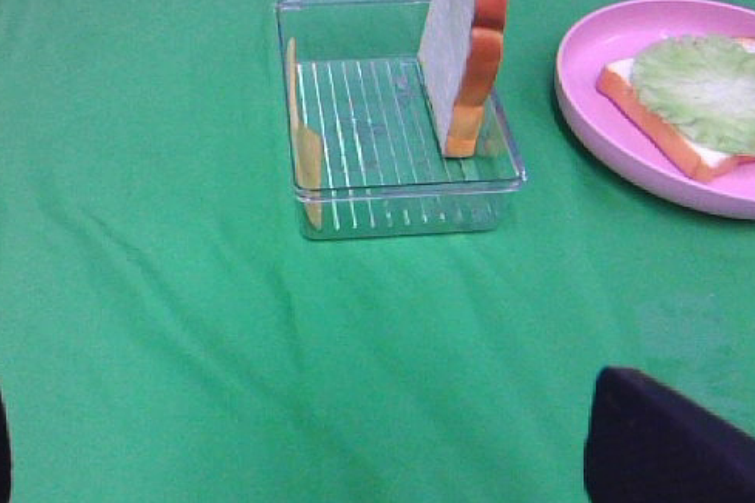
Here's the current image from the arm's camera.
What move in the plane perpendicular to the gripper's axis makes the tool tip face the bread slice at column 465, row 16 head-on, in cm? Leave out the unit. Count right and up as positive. 10.3, 2.9
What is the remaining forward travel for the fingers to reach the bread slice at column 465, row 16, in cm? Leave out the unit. 35.5
